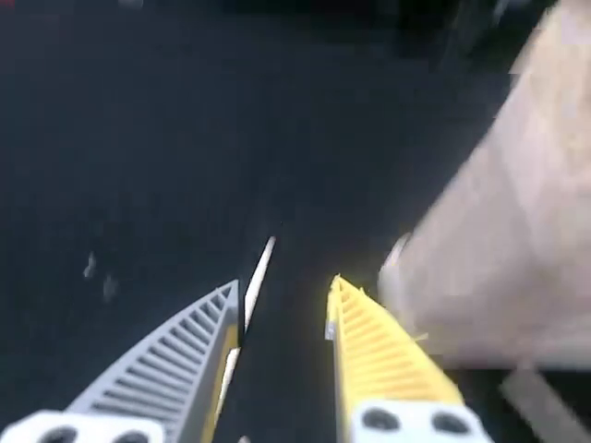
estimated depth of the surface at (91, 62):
0.334 m
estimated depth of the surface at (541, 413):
0.224 m
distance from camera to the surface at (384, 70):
0.333 m
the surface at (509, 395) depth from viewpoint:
0.229 m
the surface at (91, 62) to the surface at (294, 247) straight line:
0.224 m
